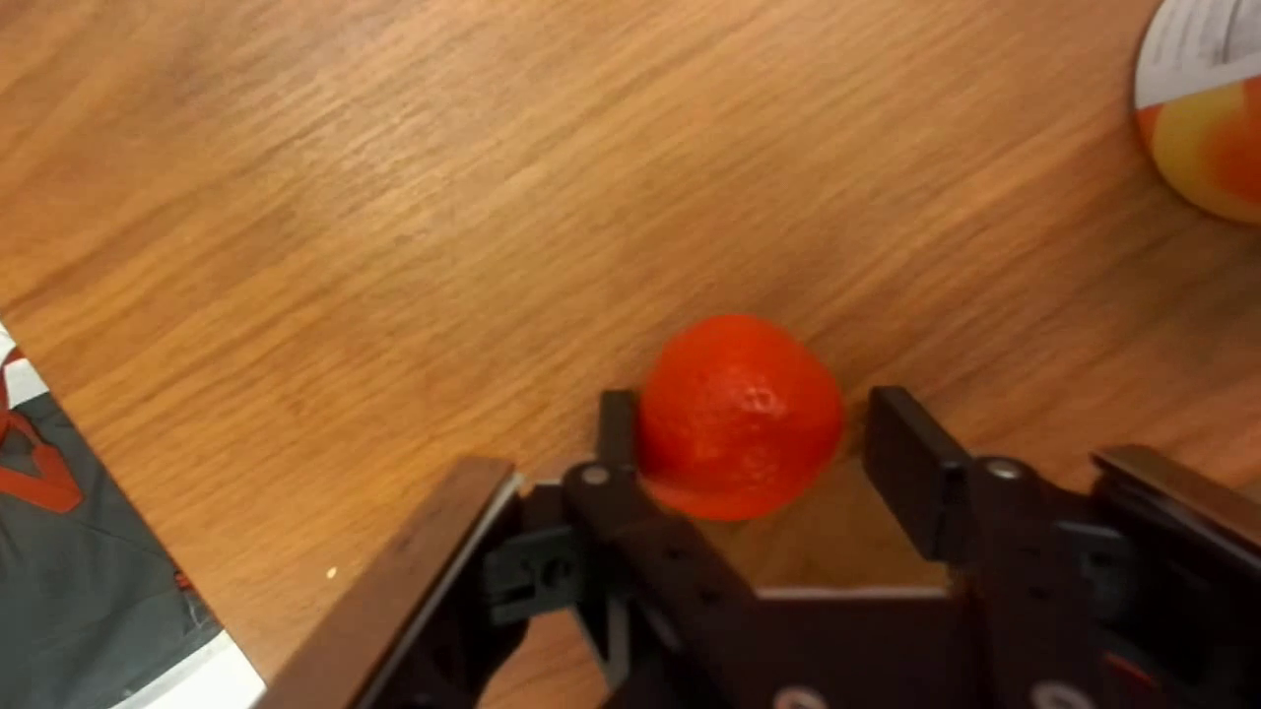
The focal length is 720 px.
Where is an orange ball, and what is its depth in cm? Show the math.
Pixel: (739, 418)
Edges: (740, 315), (740, 520)
Size in pixels = 520 - 315 = 205 px
True size ≈ 4.6 cm
Depth = focal length * true size / size in pixels = 720 * 4.6 / 205 = 16.2 cm
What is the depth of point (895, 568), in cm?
18.8
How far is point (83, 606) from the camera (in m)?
0.830
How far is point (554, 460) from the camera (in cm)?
18.5
